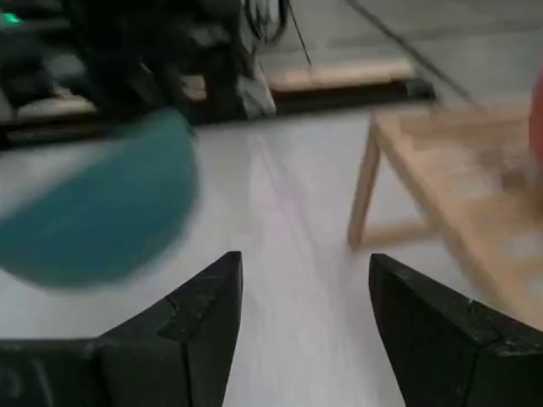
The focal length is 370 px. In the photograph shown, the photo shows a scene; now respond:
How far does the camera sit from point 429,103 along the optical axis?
0.656 m

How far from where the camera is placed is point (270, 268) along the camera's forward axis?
0.419 m

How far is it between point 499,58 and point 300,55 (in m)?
1.296

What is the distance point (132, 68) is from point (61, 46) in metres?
0.045

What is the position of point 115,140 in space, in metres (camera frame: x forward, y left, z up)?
(0.596, 0.253, 0.102)

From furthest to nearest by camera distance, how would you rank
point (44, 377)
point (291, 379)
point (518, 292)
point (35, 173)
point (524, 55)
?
point (524, 55)
point (35, 173)
point (291, 379)
point (518, 292)
point (44, 377)

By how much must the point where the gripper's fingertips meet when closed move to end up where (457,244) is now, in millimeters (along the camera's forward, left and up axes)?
(122, -107, -7)

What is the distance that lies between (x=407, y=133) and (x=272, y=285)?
0.693 ft

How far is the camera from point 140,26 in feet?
0.826

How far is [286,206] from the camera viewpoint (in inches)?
19.20

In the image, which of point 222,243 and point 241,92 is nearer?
point 222,243

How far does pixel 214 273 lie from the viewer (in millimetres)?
89

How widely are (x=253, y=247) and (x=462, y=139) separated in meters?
0.251

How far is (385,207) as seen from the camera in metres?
0.483

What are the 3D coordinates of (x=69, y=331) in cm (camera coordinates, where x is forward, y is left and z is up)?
(36.7, 20.3, -12.9)

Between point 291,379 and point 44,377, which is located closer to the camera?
point 44,377

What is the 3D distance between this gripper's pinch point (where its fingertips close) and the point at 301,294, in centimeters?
29.7

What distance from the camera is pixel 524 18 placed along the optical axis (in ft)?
9.063

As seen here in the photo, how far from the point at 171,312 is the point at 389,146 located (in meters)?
0.269

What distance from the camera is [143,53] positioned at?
256 millimetres

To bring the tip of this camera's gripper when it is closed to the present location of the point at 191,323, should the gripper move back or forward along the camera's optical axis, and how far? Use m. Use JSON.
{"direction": "back", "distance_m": 0.044}

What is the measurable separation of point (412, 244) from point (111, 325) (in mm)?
348

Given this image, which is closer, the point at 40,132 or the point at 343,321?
the point at 343,321

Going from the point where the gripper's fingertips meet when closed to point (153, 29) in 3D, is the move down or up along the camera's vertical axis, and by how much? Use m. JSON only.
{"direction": "up", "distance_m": 0.141}

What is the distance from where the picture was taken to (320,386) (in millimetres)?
327

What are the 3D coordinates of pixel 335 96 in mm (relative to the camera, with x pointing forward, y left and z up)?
(667, -116, 194)

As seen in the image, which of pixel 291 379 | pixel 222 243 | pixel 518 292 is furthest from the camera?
pixel 222 243
